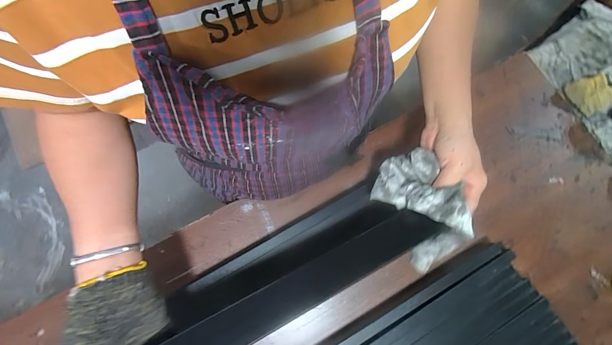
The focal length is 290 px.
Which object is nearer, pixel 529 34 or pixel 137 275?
pixel 137 275

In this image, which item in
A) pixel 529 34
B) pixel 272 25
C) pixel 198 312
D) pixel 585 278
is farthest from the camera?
pixel 529 34

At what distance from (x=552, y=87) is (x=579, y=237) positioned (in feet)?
0.924

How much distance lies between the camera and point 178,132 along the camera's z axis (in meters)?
0.243

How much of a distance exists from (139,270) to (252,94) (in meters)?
0.230

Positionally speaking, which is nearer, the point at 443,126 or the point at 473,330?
the point at 443,126

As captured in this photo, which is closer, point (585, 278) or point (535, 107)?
point (585, 278)

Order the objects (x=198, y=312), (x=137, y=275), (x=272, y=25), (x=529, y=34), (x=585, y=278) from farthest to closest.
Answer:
(x=529, y=34) → (x=585, y=278) → (x=198, y=312) → (x=137, y=275) → (x=272, y=25)

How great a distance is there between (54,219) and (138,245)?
58.61 inches

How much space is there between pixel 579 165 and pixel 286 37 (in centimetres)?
60.2

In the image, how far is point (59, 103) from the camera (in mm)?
261

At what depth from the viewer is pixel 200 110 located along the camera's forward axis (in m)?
0.225

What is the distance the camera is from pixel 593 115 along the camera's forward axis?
1.821 ft

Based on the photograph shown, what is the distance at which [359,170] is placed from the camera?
516mm

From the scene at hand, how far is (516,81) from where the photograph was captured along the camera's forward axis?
568 millimetres

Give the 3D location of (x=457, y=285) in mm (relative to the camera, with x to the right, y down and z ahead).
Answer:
(227, 169, 435)

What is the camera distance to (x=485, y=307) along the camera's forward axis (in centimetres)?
42.7

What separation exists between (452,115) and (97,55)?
0.348 m

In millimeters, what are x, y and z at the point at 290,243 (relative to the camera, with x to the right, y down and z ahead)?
(-24, 112, 459)

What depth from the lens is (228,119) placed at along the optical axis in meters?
0.234

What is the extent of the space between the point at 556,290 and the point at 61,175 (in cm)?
71.2

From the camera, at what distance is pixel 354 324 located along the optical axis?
1.475 feet

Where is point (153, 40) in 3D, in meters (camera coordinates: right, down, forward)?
(-0.097, -0.084, 0.185)
